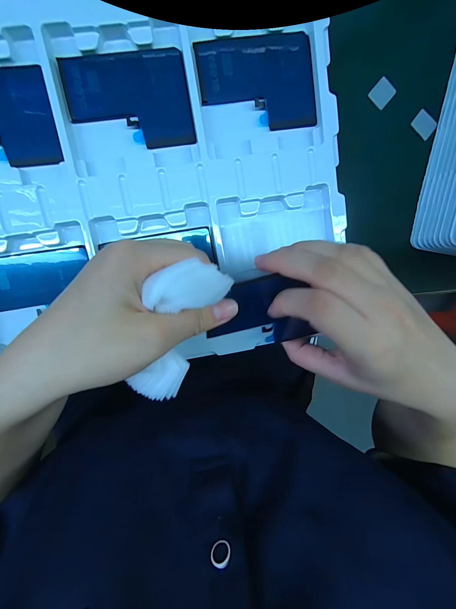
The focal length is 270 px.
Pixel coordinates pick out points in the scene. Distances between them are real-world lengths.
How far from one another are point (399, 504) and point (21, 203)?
348mm

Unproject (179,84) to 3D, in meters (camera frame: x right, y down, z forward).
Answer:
(-0.037, -0.167, 0.203)

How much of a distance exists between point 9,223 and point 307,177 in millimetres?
234

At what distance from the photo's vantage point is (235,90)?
0.684 feet

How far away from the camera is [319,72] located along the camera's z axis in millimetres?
206

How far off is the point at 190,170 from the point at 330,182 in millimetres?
115

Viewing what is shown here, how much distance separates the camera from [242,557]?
140mm

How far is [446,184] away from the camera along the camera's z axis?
0.253m

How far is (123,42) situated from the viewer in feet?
0.644

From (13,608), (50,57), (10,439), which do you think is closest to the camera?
(13,608)

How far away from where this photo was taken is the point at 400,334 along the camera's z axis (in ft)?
0.508

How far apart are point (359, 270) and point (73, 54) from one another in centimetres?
25.3

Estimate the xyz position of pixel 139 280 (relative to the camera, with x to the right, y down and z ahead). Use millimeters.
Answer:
(-46, -12, 139)

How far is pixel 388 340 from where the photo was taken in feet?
0.502

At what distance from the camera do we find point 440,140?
26.8 centimetres

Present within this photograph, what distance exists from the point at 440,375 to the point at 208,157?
227 millimetres

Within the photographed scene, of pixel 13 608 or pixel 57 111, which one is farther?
pixel 57 111

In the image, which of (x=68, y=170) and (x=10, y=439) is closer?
(x=10, y=439)

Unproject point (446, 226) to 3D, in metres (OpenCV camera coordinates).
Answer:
(0.204, -0.073, 0.249)

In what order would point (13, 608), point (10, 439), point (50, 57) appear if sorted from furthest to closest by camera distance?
1. point (50, 57)
2. point (10, 439)
3. point (13, 608)

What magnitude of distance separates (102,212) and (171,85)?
4.31 inches

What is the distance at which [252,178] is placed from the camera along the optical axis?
21.4 centimetres

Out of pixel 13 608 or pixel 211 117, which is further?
pixel 211 117
